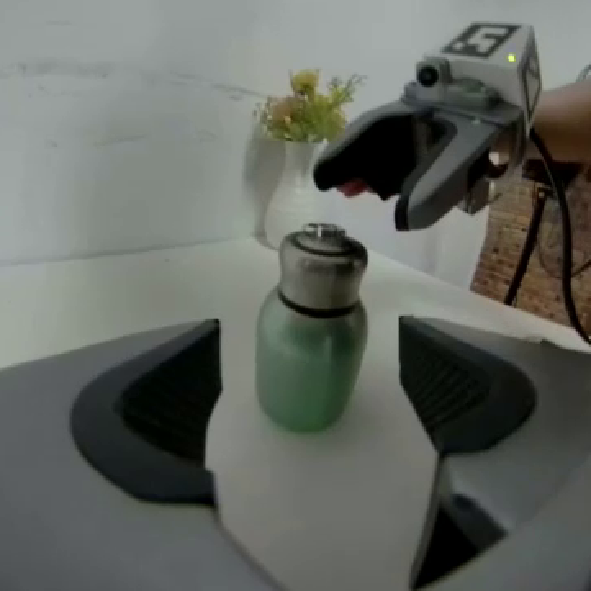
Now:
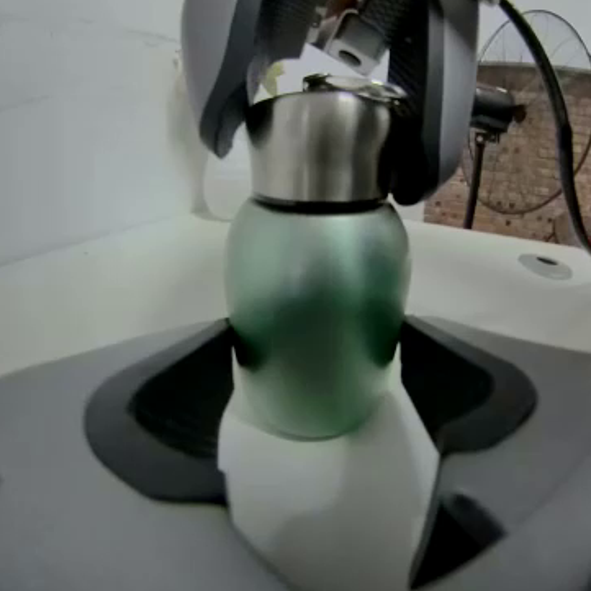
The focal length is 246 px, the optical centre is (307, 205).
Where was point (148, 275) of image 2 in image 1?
[210, 289]
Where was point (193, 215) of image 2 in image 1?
[253, 238]
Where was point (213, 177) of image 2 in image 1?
[273, 212]
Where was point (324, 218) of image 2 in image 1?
[305, 313]
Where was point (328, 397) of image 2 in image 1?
[298, 399]
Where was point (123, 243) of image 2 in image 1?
[194, 256]
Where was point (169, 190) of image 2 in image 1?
[236, 217]
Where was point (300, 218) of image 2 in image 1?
[294, 310]
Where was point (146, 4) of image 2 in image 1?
[231, 60]
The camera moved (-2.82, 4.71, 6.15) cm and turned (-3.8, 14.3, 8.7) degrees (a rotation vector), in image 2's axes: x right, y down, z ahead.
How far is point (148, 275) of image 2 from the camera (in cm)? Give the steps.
Same point in image 1: (210, 289)
Lens distortion: too large to triangulate
Estimated depth: about 21.1 cm
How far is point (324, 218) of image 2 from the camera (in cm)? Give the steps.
Same point in image 1: (305, 313)
Lens distortion: small
Without the rotation = (305, 313) rotated by (3.8, -14.3, -8.7) degrees = (259, 300)
Shift in y = 300 - 218 = 82 px
Pixels from centre = 300 - 205 = 95 px
Depth = (focal length * move down - pixels from centre * move ahead) / shift = (246 * 4.71 - 95 * 6.15) / 82 = (1158.66 - 584.25) / 82 = 574.41 / 82 = 7.0 cm
